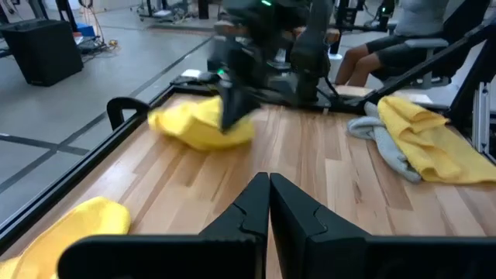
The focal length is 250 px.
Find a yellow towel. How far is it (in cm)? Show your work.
Location: (443, 157)
Edges: (383, 97), (469, 182)
Apparent size = sqrt((469 - 383)**2 + (182 - 97)**2) = 121 px
Real size ~ 22.5 cm
Depth = focal length * real size / apparent size = 250 * 22.5 / 121 = 46.5 cm
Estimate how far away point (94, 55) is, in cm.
337.6
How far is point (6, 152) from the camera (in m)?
1.722
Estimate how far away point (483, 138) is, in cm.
53.1
